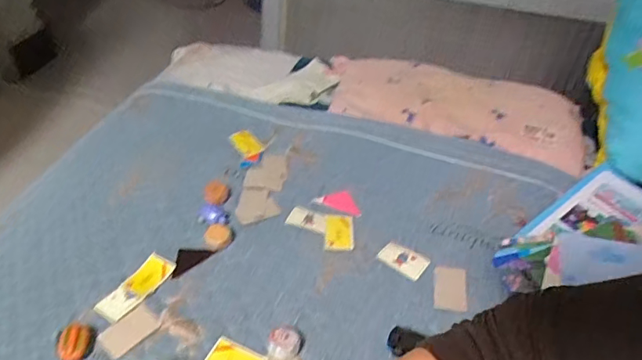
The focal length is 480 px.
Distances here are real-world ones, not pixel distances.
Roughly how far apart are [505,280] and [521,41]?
0.81 m

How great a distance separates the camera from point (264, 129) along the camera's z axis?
2.669ft

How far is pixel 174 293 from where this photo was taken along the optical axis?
1.847 feet

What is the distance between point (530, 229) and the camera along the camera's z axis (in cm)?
65.0

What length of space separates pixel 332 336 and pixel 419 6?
86.0cm

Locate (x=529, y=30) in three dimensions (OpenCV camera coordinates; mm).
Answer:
(482, -347, 1161)

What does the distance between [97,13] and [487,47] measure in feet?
4.99

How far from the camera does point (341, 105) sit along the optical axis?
0.87 meters

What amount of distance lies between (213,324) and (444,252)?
30.9 cm

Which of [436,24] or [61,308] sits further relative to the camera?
[436,24]

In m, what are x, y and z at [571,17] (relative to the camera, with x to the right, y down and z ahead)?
(0.533, -0.346, 1.073)

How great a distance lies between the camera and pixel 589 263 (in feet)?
1.99

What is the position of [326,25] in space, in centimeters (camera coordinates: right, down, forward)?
(1.2, -40.2, 127.7)

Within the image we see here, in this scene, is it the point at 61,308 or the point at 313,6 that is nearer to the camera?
the point at 61,308

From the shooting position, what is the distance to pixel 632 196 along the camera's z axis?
0.68m

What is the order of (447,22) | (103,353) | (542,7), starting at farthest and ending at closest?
(447,22) → (542,7) → (103,353)

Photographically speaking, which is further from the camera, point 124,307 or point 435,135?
point 435,135

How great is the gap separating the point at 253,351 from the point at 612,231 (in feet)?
1.59

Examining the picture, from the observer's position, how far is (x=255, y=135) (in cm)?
80.5

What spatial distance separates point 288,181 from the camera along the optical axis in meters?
0.74

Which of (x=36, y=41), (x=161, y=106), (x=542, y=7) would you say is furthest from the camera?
(x=36, y=41)

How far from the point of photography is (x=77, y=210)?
65.4 centimetres

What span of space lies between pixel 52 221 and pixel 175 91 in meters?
0.35
